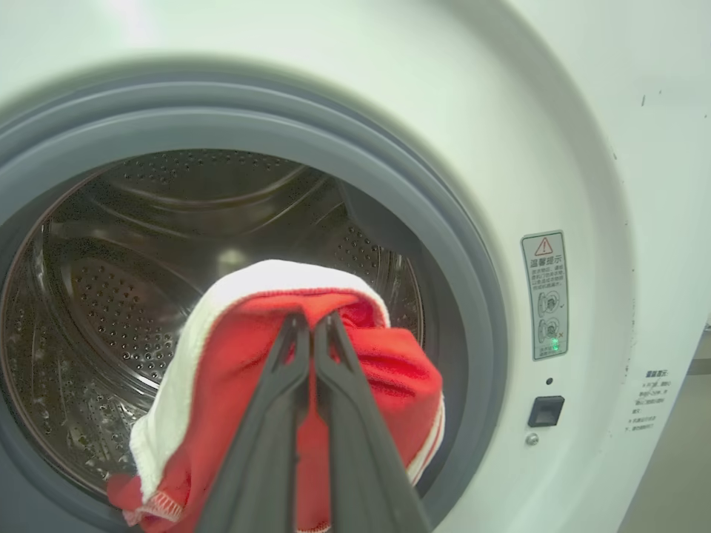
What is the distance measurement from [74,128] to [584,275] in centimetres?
27.6

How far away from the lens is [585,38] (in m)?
0.17

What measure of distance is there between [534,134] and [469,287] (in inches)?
3.34

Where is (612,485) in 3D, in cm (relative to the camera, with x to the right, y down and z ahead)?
(18.0, 15.5, 27.3)

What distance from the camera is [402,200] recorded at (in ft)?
0.60

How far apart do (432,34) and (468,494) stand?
283 millimetres

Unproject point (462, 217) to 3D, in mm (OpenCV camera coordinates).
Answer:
(55, -26, 197)

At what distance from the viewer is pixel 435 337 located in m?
0.25

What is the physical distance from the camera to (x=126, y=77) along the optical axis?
137 mm

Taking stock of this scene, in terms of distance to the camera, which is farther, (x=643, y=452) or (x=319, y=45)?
(x=643, y=452)

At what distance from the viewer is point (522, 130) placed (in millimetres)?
190

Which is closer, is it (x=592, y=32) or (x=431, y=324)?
(x=592, y=32)

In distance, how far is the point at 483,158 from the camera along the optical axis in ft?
0.63

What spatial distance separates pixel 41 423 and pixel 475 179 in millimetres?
344

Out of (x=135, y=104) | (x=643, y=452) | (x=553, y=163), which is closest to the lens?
(x=135, y=104)

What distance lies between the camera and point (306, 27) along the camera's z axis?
149 mm

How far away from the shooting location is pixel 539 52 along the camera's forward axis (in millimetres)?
170

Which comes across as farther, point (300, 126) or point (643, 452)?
point (643, 452)

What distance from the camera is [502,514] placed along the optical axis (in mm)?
273

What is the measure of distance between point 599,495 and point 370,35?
33.0 cm

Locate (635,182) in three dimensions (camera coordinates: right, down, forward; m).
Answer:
(0.148, -0.045, 0.205)

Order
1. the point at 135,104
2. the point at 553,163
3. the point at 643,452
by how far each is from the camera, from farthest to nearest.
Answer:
the point at 643,452
the point at 553,163
the point at 135,104

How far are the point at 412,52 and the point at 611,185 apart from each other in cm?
12.7
